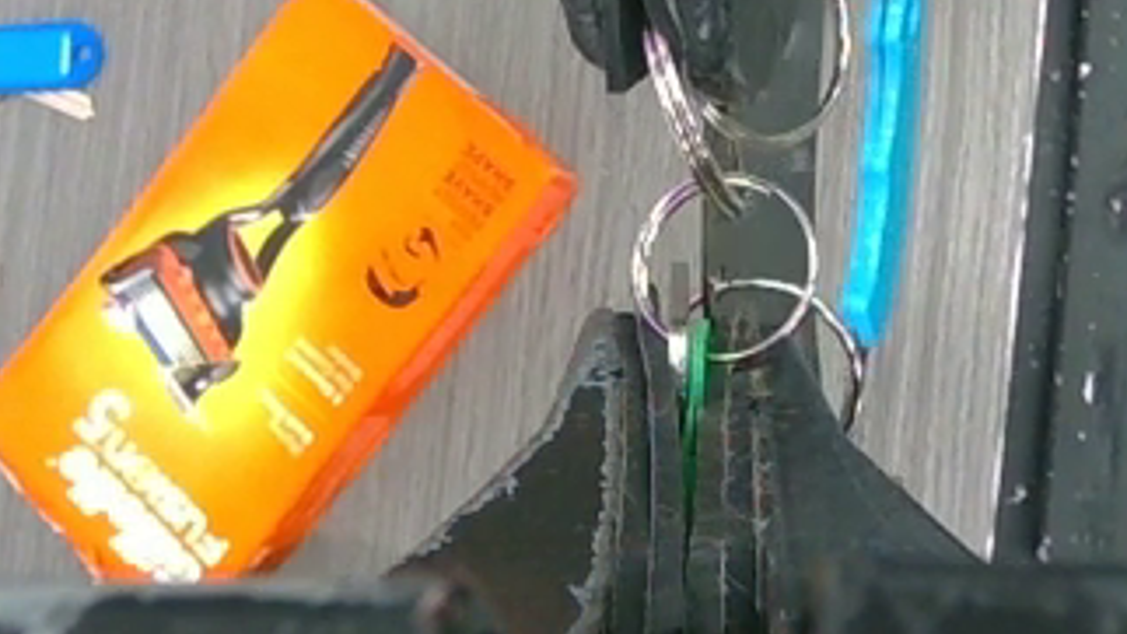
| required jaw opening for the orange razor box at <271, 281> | 0.104 m |
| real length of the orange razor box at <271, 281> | 0.178 m |
